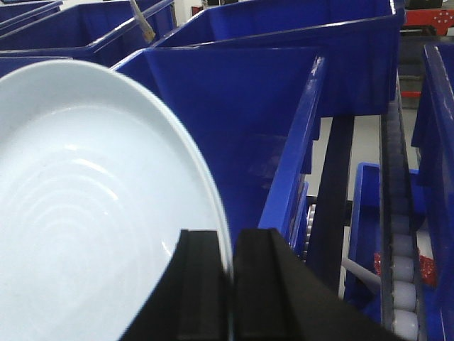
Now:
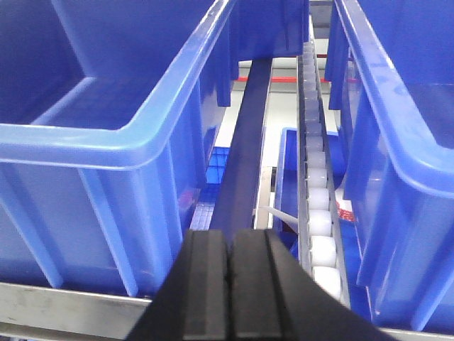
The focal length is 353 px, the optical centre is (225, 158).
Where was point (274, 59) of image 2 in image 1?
[356, 114]
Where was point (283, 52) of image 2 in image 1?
[366, 109]
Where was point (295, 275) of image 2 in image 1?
on the gripper
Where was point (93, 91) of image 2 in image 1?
hidden
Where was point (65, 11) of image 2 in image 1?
[161, 75]
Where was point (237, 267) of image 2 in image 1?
on the gripper
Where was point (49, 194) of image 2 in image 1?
hidden
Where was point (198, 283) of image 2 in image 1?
on the gripper
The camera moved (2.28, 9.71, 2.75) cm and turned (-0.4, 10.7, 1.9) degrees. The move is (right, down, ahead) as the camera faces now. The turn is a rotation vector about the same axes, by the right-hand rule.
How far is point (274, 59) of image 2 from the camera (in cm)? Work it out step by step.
Same point in image 1: (356, 114)
Lens distortion: small
With the camera's turn undone = (356, 114) rotated by (0.4, -10.7, -1.9) degrees = (284, 111)
Disparity in y = 111 − 59 = 52 px
Pixels from centre = 111 − 158 = -47 px
Depth = (focal length × move down − pixels from centre × move ahead) / disparity = (353 × 9.71 − (-47) × 2.75) / 52 = (3427.63 − (-129.25)) / 52 = 3556.88 / 52 = 68.4 cm
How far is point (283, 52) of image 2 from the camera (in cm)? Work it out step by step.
Same point in image 1: (366, 109)
Lens distortion: small
With the camera's turn undone = (366, 109) rotated by (0.4, -10.7, -1.9) degrees = (293, 106)
Disparity in y = 106 − 52 = 54 px
Pixels from centre = 106 − 158 = -52 px
Depth = (focal length × move down − pixels from centre × move ahead) / disparity = (353 × 9.71 − (-52) × 2.75) / 54 = (3427.63 − (-143)) / 54 = 3570.63 / 54 = 66.1 cm
